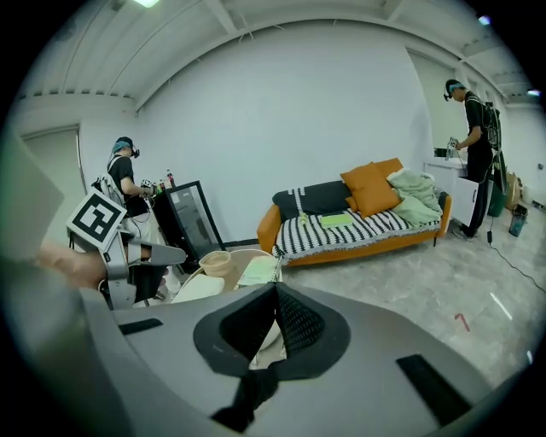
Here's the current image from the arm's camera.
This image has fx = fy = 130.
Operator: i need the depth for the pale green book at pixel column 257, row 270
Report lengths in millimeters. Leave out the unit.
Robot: 592
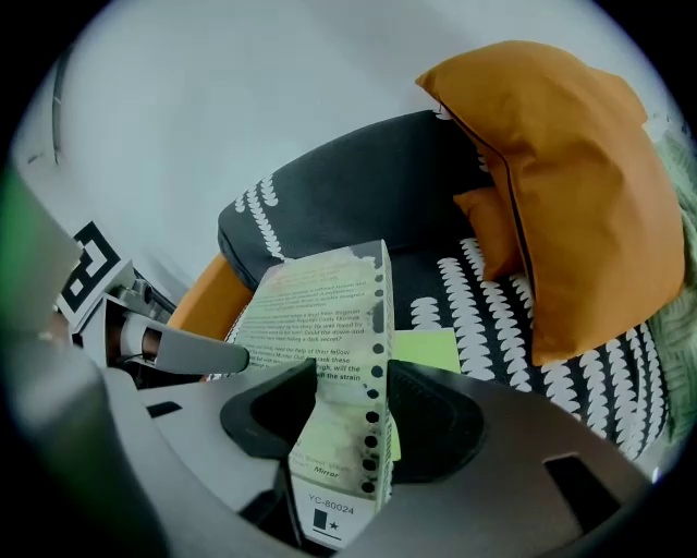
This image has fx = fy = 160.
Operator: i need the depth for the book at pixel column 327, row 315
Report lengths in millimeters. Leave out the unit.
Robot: 116
